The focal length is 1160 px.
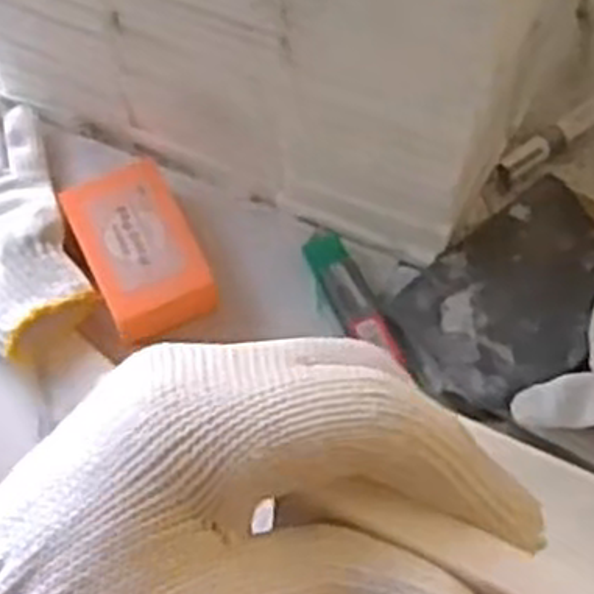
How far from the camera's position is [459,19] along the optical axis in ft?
1.651

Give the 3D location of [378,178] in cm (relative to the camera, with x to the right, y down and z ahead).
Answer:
(4.3, -6.3, 63.0)

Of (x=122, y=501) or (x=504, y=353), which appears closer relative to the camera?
(x=122, y=501)

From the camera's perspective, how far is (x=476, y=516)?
0.249m

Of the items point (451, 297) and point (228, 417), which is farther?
point (451, 297)

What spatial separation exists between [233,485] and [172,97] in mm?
457

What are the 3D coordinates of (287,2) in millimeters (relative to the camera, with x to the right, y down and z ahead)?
(-5, -136, 548)

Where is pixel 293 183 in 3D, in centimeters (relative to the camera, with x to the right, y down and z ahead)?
(-0.2, -6.5, 67.3)

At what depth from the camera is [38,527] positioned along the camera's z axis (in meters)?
0.240

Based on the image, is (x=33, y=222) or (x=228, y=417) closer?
(x=228, y=417)

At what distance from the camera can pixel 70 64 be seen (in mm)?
686

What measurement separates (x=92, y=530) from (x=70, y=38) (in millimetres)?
480

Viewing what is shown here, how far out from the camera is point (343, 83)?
1.893ft

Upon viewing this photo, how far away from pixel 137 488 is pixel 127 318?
1.337ft

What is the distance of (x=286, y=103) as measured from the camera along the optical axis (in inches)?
24.09

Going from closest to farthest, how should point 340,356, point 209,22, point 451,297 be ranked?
point 340,356
point 209,22
point 451,297

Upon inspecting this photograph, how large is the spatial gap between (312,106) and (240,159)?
0.089 meters

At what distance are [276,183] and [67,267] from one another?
130 mm

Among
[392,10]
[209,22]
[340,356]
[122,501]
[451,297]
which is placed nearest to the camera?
[122,501]

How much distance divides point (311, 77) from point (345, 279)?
0.405ft

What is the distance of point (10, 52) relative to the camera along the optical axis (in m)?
0.711

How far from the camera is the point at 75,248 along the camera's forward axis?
2.148ft

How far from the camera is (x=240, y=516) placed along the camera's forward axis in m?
0.246
